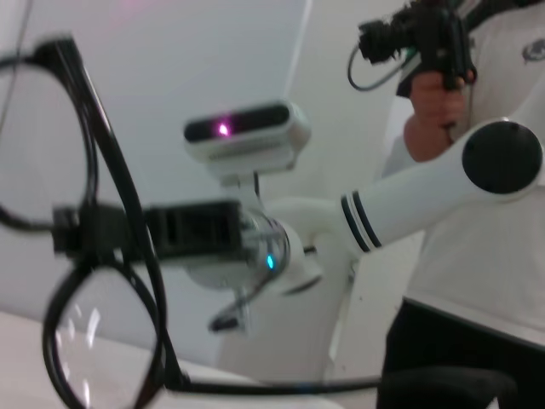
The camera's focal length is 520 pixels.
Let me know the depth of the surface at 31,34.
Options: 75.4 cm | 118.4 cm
75.4 cm
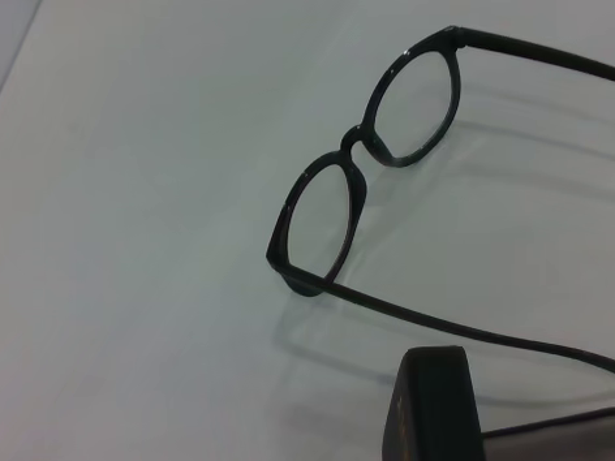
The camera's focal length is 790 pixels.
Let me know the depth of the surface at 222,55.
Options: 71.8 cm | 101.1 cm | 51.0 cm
51.0 cm
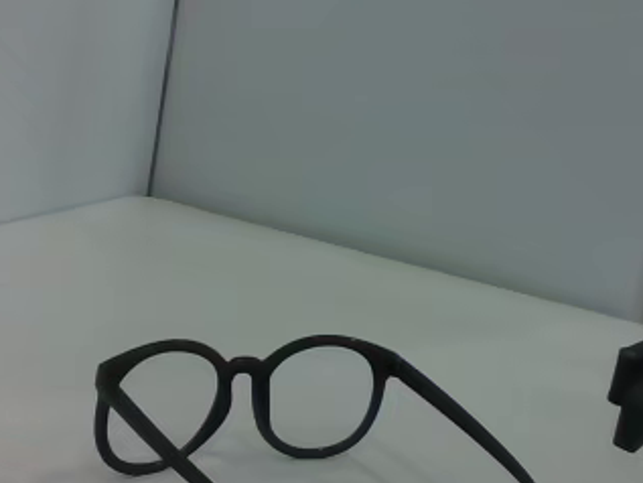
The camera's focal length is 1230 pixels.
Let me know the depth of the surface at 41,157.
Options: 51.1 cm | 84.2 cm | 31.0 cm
84.2 cm
